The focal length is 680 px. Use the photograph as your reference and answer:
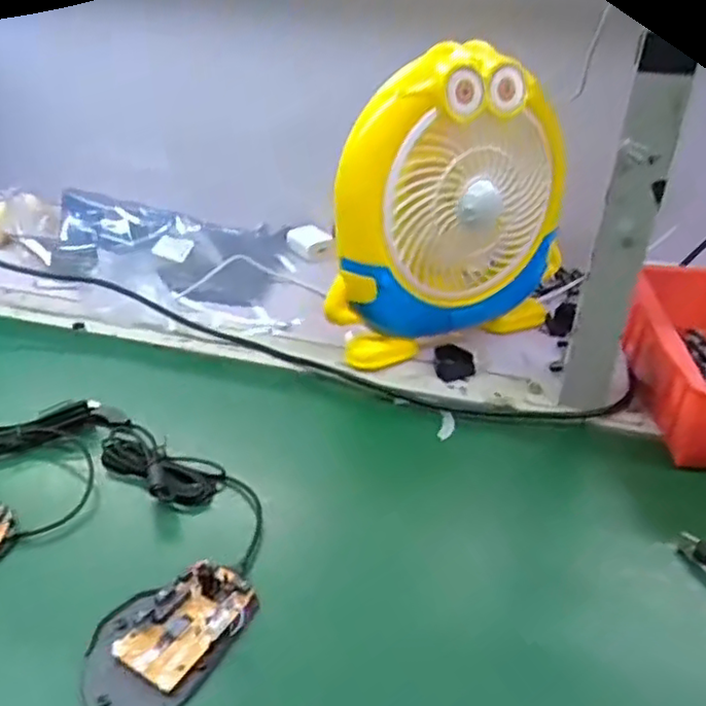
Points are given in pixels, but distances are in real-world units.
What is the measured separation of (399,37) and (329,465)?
53.9 cm

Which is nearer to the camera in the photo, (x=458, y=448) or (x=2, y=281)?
(x=458, y=448)

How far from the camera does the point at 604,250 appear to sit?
20.49 inches

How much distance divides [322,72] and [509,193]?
0.41m

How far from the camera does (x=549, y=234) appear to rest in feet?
2.23

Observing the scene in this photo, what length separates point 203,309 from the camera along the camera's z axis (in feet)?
2.42

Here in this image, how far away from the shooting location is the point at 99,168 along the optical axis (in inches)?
41.24

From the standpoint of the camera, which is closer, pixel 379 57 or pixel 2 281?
pixel 2 281

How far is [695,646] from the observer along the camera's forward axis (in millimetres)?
438

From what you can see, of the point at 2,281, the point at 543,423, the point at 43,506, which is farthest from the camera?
the point at 2,281

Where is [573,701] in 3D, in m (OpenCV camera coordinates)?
(0.160, 0.252, 0.496)

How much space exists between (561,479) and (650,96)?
0.28 meters

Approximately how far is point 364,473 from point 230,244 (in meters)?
0.41

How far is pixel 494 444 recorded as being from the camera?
556 millimetres

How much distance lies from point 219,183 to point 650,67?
2.364ft

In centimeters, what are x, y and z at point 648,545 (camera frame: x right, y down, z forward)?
(20.5, 13.4, 47.5)

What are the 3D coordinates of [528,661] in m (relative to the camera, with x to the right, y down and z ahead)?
(0.133, 0.233, 0.518)

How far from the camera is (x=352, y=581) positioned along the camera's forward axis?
602mm

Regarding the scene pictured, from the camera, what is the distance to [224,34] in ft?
3.11

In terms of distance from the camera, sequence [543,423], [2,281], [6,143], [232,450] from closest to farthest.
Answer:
[543,423] < [232,450] < [2,281] < [6,143]

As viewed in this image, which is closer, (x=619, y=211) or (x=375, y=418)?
(x=619, y=211)

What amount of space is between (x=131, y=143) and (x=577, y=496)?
84.1 cm

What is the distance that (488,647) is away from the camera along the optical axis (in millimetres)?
538
